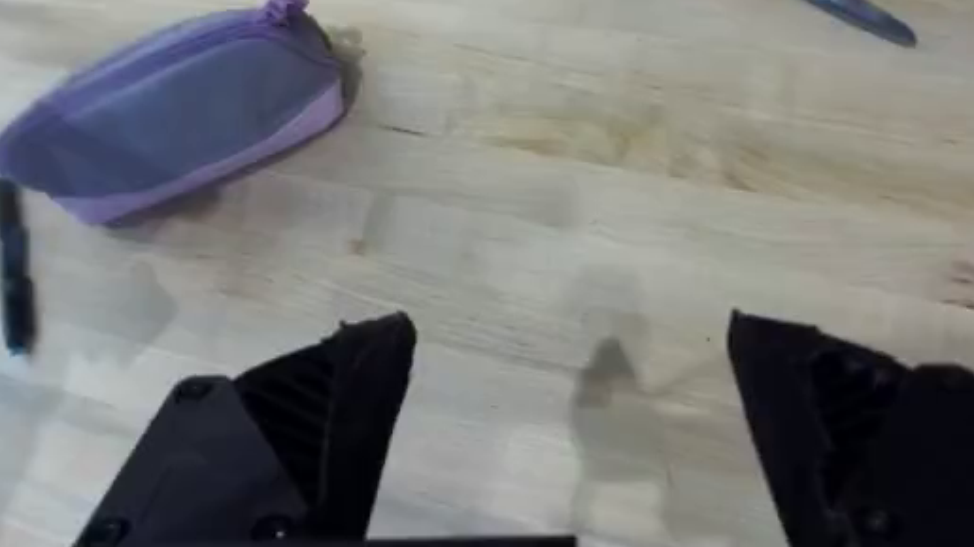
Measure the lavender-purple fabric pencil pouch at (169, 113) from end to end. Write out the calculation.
Physical span ≈ 21.8 cm
Edges: (17, 182), (327, 43)
Apparent span = √((327 - 17)² + (182 - 43)²) = 340 px
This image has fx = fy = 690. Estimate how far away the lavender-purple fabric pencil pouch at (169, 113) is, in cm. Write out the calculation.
Distance = focal length × physical span / apparent span = 690 × 21.8 / 340 = 44.2 cm
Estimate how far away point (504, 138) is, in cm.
45.8
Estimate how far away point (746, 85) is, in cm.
43.6
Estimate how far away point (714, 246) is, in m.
0.425
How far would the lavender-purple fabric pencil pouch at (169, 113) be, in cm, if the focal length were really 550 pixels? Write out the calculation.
Distance = focal length × physical span / apparent span = 550 × 21.8 / 340 = 35.3 cm
